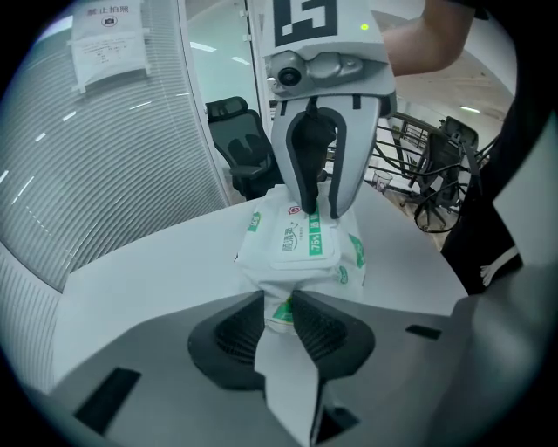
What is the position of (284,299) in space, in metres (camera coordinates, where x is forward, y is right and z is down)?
(0.109, 0.005, 0.067)

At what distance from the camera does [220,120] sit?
83.1 cm

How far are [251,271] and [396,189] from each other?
235.1 cm

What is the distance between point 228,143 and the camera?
0.900 metres

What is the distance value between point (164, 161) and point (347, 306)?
87.4 centimetres

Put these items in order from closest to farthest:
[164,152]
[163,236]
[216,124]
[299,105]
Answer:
[299,105] < [163,236] < [164,152] < [216,124]

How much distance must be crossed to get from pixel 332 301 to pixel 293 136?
0.138m

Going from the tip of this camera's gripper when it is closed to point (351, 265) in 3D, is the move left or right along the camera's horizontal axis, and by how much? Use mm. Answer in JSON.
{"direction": "right", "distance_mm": 63}

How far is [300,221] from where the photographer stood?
13.6cm

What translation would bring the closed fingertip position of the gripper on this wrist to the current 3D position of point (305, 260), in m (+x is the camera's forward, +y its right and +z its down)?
(0.003, 0.016, -0.021)

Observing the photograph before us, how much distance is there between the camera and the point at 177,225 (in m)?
0.212

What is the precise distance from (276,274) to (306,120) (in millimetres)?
143

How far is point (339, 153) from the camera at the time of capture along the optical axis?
0.286ft

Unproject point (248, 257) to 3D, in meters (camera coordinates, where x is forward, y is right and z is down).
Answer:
(0.127, -0.031, 0.033)

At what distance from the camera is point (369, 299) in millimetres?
114

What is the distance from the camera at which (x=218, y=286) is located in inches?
5.44

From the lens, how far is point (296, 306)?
0.099 m

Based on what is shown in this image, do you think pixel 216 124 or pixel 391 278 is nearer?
pixel 391 278

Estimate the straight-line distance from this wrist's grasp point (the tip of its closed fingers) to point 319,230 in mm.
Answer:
59

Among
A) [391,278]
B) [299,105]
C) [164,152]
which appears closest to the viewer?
[299,105]

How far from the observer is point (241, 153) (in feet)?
3.187

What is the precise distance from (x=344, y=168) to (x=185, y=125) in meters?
0.933

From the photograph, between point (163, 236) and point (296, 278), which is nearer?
point (296, 278)

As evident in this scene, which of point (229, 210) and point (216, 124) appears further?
point (216, 124)

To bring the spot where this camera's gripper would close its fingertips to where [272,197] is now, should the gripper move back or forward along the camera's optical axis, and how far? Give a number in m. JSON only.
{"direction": "forward", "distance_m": 0.058}

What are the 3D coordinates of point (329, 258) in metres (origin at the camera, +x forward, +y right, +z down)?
(0.110, 0.045, 0.030)
